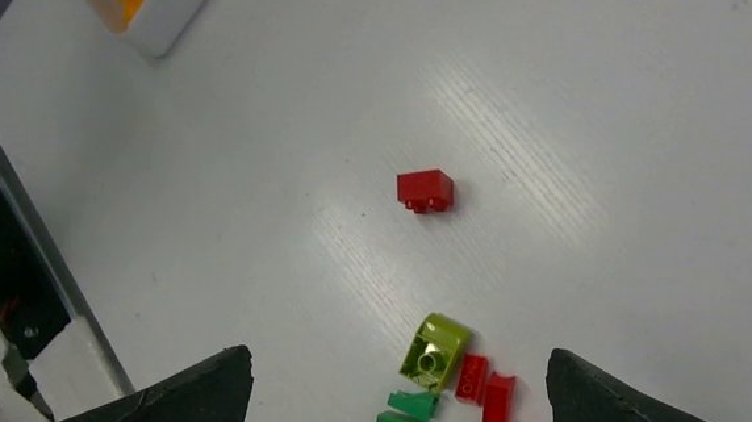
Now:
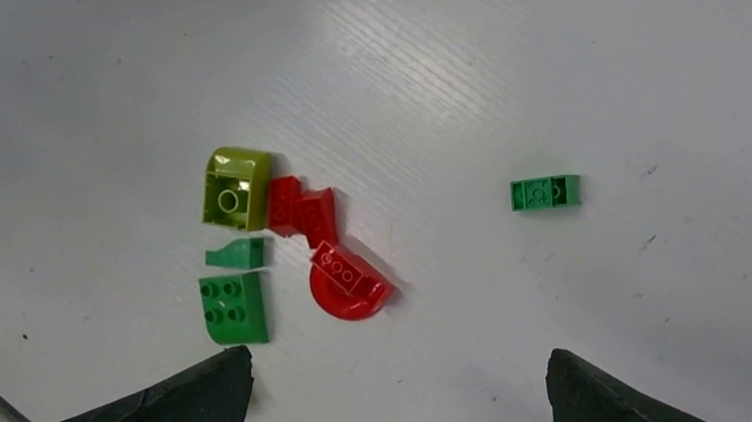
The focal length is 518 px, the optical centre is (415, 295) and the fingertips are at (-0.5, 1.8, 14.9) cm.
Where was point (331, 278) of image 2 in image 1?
out of view
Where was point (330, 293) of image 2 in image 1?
out of view
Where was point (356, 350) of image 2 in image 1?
out of view
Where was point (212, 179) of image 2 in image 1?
[419, 341]
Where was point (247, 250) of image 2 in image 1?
[429, 406]
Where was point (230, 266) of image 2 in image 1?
[408, 413]
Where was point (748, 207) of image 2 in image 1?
out of view
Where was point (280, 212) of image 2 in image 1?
[468, 386]
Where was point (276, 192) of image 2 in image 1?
[467, 366]
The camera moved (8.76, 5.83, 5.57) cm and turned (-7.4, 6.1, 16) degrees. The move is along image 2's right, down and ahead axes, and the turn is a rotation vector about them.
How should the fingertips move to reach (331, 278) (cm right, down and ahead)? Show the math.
Match in image 1: out of view, so can't triangulate
Estimated depth ≈ 30.0 cm
Right of the camera = (x − centre x) × depth / focal length = (331 − 415) × 30.0 / 518 = -4.9 cm
Down from the camera = (y − centre y) × depth / focal length = (278 − 295) × 30.0 / 518 = -1.0 cm
Offset = (right, down, depth) − fingertips = (-4.9, -1.0, 30.0) − (-0.5, 1.8, 14.9) = (-4.4, -2.8, 15.1) cm
Between the fingers? no
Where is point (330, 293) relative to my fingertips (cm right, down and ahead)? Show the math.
Match in image 1: out of view, so can't triangulate
Estimated depth ≈ 30.8 cm
Right of the camera = (x − centre x) × depth / focal length = (330 − 415) × 30.8 / 518 = -5.1 cm
Down from the camera = (y − centre y) × depth / focal length = (293 − 295) × 30.8 / 518 = -0.1 cm
Offset = (right, down, depth) − fingertips = (-5.1, -0.1, 30.8) − (-0.5, 1.8, 14.9) = (-4.6, -1.9, 15.9) cm
Between the fingers? no
